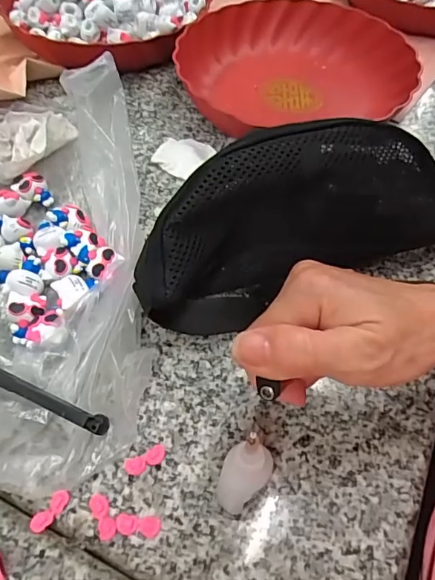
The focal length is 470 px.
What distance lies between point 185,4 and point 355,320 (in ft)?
1.713

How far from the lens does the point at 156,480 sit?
0.938ft

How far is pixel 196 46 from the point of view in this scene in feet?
1.689

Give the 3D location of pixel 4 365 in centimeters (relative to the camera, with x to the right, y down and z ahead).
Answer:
(-14.3, 5.0, 31.9)

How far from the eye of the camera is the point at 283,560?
0.262 meters

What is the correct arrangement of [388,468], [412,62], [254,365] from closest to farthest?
[254,365] < [388,468] < [412,62]

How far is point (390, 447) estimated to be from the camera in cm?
29.6

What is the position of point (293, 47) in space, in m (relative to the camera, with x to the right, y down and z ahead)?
(0.092, -0.292, 0.547)

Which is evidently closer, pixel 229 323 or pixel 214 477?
pixel 214 477

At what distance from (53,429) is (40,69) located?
0.394m

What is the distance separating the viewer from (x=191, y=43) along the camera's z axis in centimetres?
49.5

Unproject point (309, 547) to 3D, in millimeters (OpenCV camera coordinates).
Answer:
(51, 142, 266)

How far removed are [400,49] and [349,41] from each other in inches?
2.84

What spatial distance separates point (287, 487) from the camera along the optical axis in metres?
0.283

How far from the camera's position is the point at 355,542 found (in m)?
0.267

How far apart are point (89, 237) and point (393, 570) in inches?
11.53

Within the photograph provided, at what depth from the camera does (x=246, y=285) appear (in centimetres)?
35.4

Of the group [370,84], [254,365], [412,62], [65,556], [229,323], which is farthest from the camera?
[370,84]

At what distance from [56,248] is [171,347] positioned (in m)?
0.120

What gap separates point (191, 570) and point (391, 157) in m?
0.294

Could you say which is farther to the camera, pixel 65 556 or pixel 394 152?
pixel 394 152

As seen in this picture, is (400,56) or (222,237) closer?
(222,237)

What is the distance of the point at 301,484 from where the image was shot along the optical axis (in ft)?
0.931
